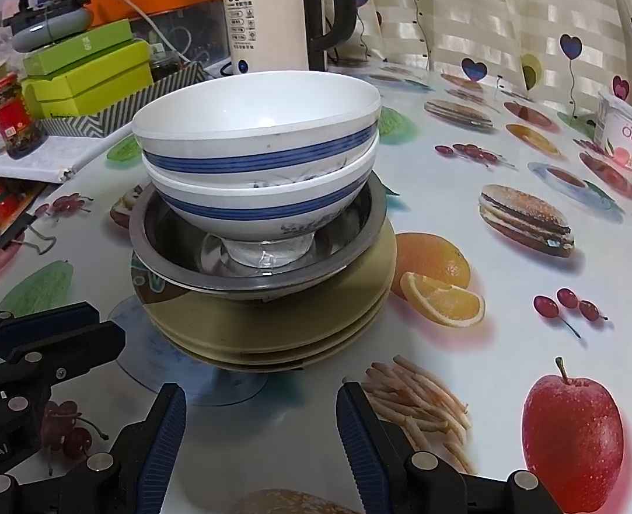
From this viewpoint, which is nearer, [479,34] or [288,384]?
[288,384]

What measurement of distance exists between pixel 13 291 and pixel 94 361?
176 millimetres

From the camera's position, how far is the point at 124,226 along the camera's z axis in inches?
10.28

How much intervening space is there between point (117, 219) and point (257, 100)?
16.7 centimetres

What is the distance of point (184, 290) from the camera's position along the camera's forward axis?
17.5 centimetres

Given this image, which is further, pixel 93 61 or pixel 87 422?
pixel 93 61

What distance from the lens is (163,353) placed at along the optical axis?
0.180 m

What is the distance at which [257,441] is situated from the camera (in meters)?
0.147

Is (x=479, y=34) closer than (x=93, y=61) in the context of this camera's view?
No

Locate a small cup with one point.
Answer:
[629,134]

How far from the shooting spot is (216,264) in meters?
0.189

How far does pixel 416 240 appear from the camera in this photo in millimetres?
244

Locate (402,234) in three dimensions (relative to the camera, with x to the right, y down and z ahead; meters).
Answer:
(0.061, -0.016, 0.248)

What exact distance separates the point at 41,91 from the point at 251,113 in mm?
466

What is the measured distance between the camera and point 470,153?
343 mm

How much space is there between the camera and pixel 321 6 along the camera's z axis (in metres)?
0.411

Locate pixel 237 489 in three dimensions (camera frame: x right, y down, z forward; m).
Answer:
(-0.031, 0.101, 0.130)

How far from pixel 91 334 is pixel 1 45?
2.639 ft
